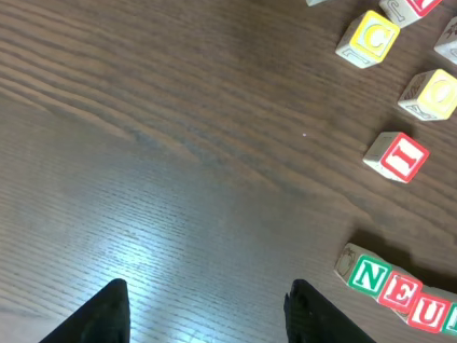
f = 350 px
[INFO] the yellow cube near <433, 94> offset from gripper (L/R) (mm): 178 to the right
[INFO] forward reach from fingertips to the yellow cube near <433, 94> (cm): 20.0
